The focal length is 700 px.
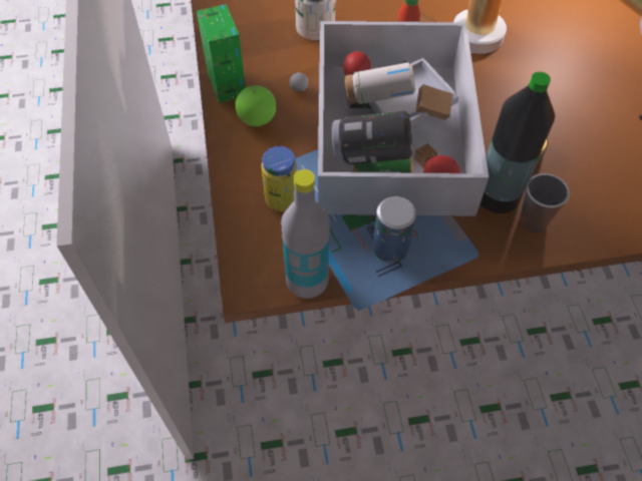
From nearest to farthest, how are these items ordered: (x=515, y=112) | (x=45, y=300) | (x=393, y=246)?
(x=515, y=112), (x=393, y=246), (x=45, y=300)

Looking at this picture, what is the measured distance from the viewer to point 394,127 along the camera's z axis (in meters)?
1.213

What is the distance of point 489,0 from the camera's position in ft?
4.802

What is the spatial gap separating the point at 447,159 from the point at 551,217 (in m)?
0.214

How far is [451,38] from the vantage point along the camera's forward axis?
4.801 ft

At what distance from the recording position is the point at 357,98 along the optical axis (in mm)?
1340

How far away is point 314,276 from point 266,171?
0.706ft

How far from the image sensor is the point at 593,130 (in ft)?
4.729

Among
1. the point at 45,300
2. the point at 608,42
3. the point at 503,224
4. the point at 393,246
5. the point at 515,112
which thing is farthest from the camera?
the point at 45,300

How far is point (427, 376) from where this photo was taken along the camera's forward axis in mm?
1985

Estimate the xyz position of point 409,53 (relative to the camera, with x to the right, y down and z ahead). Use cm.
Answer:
(19.1, -40.2, 150.0)

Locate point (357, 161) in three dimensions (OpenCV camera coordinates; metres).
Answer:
(0.066, -0.142, 1.257)

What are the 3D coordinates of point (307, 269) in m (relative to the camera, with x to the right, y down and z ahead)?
(-0.022, 0.047, 1.145)

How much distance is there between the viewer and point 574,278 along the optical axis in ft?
7.073

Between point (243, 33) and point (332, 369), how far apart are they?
3.138 ft

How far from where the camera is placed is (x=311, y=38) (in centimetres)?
157.2

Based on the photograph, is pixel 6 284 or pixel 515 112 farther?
pixel 6 284

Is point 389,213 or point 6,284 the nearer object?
point 389,213

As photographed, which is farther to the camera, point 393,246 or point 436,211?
point 436,211

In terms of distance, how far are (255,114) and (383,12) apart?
46.5 cm

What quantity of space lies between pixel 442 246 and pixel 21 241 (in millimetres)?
1503

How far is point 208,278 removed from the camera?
84.72 inches

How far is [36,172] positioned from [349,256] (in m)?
1.512
